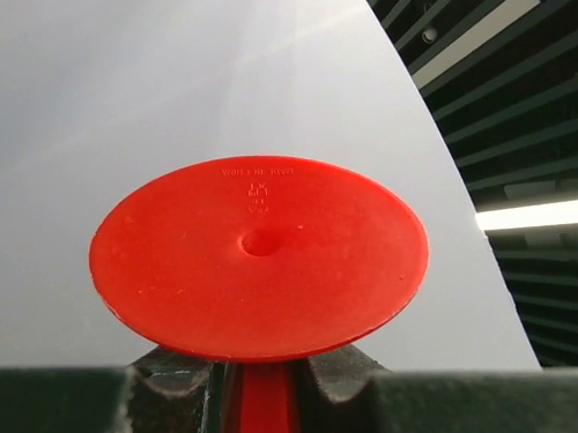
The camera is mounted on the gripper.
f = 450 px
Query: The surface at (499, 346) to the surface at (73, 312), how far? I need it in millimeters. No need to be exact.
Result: That's roughly 666 mm.
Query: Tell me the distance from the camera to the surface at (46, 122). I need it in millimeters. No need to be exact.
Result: That's 651 mm.
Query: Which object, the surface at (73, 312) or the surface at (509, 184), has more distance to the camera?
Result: It's the surface at (509, 184).
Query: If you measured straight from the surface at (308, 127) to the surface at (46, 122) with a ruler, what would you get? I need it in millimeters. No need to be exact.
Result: Around 387 mm.
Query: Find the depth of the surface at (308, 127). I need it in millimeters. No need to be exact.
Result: That's 703 mm.
